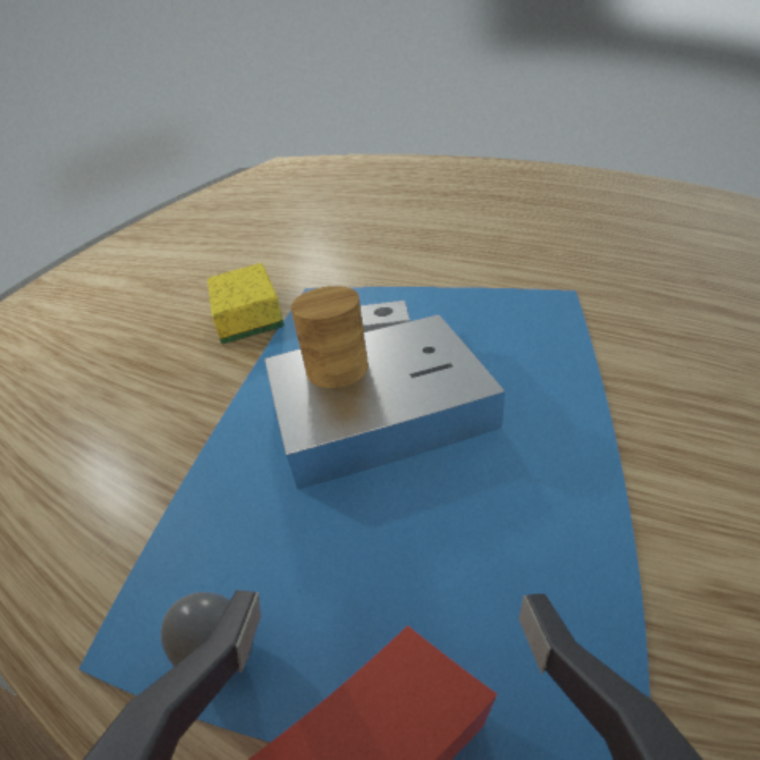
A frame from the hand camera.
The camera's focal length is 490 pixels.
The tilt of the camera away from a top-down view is 53 deg.
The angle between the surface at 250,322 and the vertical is 1 deg.
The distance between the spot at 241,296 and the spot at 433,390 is 226 mm.
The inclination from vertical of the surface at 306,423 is 90 deg.
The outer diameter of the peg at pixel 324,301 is 43 mm.
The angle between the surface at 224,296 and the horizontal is 0 deg.
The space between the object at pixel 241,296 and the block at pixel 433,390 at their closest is 94 mm.
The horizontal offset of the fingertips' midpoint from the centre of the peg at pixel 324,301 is 194 mm.
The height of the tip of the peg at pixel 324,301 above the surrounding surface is 52 mm.
